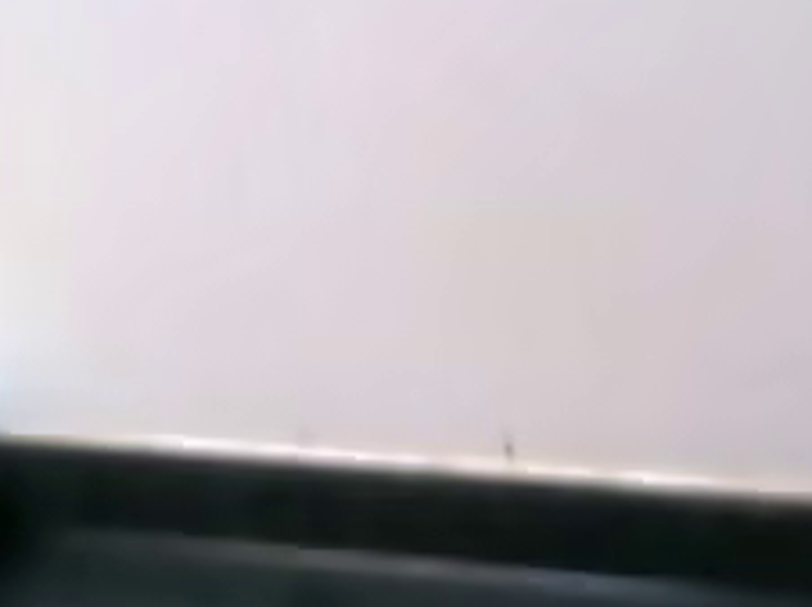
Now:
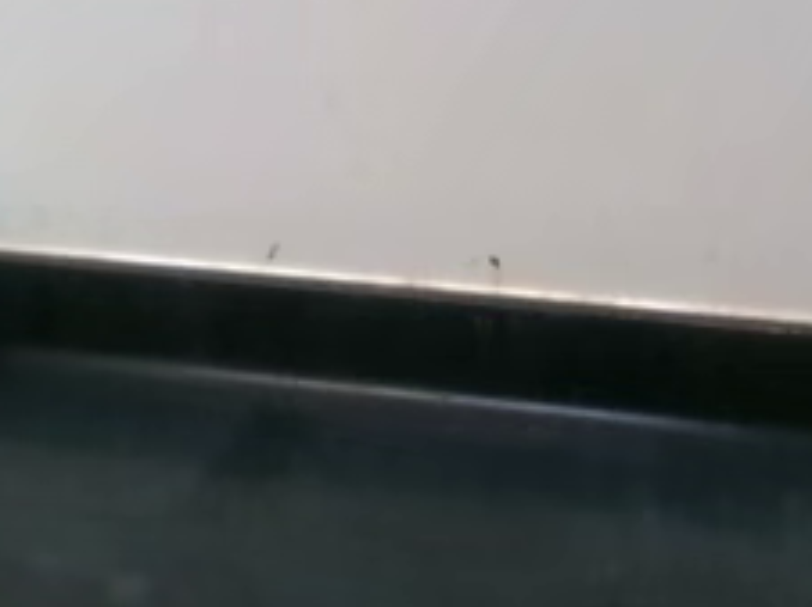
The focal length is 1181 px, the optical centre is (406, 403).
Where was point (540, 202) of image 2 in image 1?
[547, 393]
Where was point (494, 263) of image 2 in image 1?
[508, 442]
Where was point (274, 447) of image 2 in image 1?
out of view
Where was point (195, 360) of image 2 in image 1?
[236, 537]
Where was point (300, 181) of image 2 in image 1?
[326, 376]
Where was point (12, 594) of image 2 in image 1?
out of view
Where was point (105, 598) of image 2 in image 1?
out of view
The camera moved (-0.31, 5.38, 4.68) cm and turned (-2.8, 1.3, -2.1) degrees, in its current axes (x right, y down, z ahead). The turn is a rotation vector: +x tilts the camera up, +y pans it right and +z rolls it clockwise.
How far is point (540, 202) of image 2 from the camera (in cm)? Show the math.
Same point in image 1: (547, 393)
Lens distortion: small
With the camera's turn undone = (547, 393) rotated by (2.8, -1.3, 2.1) degrees = (521, 340)
Shift in y = 340 - 202 = 138 px
Pixels from centre = 340 - 403 = -63 px
Depth = (focal length * move down - pixels from centre * move ahead) / shift = (1181 * 5.38 - (-63) * 4.68) / 138 = (6353.78 - (-294.84)) / 138 = 6648.62 / 138 = 48.2 cm
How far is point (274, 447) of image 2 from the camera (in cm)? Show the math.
Same point in image 1: out of view, so can't triangulate
Depth ≈ 48.1 cm
